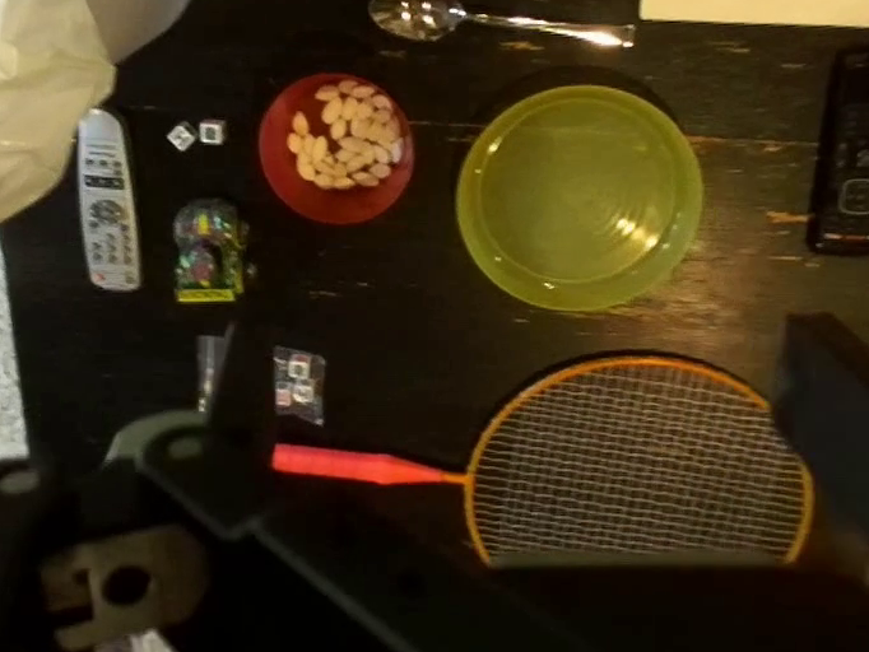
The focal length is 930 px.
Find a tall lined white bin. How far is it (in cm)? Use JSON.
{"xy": [42, 35], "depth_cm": 47.4}
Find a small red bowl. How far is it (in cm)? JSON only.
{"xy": [337, 210], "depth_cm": 78.2}
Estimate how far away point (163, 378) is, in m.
0.894
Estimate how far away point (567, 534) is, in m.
0.878
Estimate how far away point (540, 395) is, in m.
0.827
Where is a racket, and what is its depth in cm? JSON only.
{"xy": [640, 453], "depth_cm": 83.2}
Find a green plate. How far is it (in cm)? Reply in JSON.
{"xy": [577, 194], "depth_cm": 74.8}
